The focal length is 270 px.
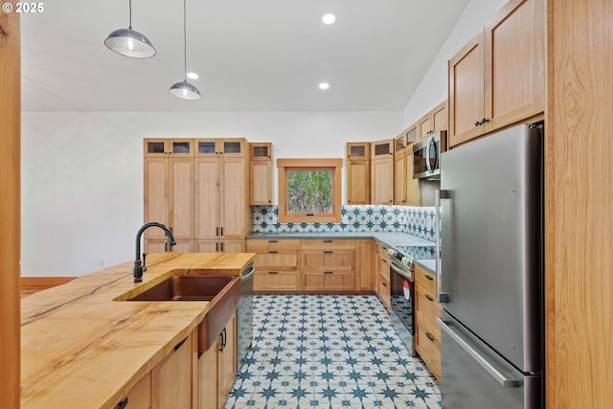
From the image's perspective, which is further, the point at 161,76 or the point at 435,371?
the point at 161,76

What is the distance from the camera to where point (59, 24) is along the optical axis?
2.90 metres

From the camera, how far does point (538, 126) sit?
1098mm

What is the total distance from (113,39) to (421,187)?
3116 millimetres

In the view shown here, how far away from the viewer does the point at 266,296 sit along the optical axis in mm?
4145

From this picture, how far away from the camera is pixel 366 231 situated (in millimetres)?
4715

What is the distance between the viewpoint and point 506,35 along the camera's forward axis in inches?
50.7

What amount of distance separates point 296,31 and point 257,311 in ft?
11.0

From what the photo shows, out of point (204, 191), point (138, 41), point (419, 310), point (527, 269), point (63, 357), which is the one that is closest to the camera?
point (63, 357)

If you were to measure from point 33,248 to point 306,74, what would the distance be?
5405mm

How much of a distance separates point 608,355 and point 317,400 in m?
1.67

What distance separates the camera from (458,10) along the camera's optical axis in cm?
270

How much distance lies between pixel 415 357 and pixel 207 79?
13.7 ft

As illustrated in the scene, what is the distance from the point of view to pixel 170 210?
4133mm

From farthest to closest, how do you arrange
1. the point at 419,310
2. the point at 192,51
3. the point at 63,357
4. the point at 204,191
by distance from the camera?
the point at 204,191 > the point at 192,51 > the point at 419,310 > the point at 63,357

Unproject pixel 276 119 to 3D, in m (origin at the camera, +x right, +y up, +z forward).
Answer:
(-0.52, 1.46, 4.70)

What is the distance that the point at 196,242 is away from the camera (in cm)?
411

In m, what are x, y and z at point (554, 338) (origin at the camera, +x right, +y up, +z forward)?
(0.93, -0.50, 1.03)

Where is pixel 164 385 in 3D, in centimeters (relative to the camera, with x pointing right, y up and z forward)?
(-52, -67, 101)

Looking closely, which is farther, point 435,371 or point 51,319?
point 435,371

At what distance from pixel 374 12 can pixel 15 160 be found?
309cm

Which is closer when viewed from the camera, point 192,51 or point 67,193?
point 192,51

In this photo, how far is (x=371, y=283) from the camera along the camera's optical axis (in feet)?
13.4
